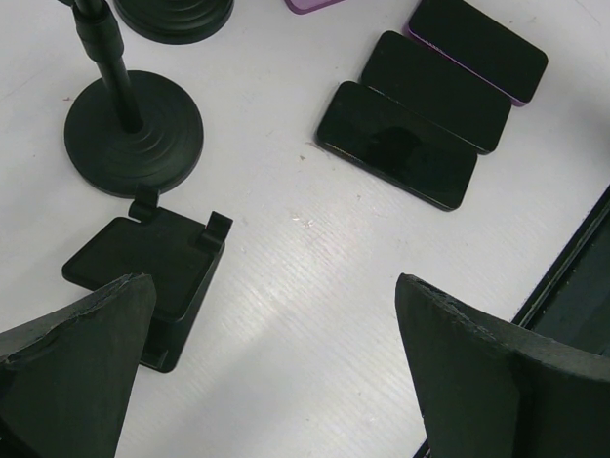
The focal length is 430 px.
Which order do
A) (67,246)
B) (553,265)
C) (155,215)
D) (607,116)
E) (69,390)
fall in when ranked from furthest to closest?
(607,116) → (553,265) → (67,246) → (155,215) → (69,390)

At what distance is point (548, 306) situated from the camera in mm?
396

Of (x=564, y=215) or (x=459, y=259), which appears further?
(x=564, y=215)

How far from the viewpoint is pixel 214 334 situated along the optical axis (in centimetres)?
32.9

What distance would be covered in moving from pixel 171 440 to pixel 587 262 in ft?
1.318

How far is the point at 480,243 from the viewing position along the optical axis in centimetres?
39.6

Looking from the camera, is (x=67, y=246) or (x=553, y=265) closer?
(x=67, y=246)

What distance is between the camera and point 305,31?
41.2 cm

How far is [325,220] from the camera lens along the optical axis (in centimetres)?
37.1

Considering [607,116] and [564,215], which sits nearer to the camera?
[564,215]

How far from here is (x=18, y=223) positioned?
31.7 centimetres

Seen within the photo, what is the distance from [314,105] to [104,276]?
10.00 inches

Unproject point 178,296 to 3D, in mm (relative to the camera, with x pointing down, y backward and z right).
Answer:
(37, -226, -69)

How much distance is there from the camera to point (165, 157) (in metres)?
0.339

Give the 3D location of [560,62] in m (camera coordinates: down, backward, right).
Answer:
(-0.176, -0.467, 0.271)

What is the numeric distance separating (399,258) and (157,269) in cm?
21.7

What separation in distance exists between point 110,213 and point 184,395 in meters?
0.155

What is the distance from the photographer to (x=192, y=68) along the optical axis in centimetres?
37.9

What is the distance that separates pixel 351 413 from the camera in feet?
1.106

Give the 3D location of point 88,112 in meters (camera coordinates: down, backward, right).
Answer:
(-0.094, -0.332, -0.176)

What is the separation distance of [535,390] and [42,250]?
34.5 cm

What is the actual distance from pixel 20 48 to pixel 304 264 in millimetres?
310

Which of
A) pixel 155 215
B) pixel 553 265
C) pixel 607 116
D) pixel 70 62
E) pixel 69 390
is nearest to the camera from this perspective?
pixel 69 390
